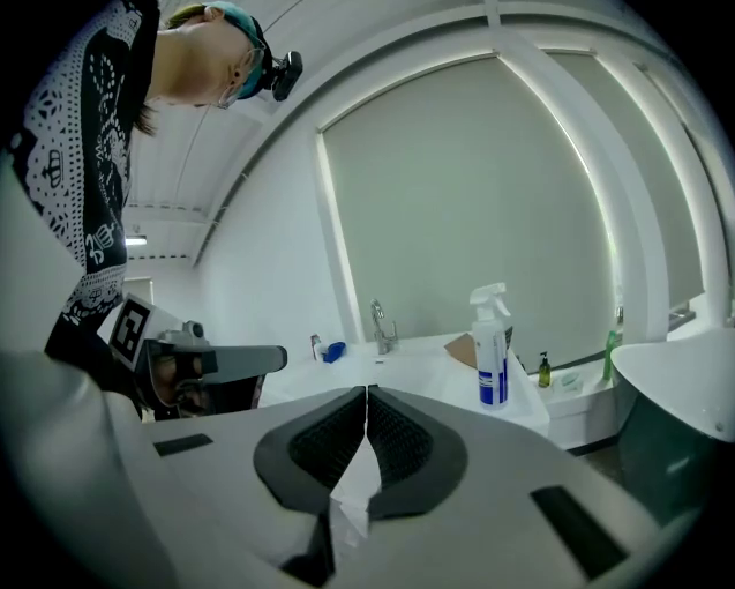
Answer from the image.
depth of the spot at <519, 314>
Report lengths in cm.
It's roughly 68.9 cm from the lens.
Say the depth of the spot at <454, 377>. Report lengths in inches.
Approximately 18.0 in.
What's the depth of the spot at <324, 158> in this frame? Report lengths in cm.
Roughly 115.3 cm.
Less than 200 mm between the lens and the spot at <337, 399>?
yes
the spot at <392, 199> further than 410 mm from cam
yes
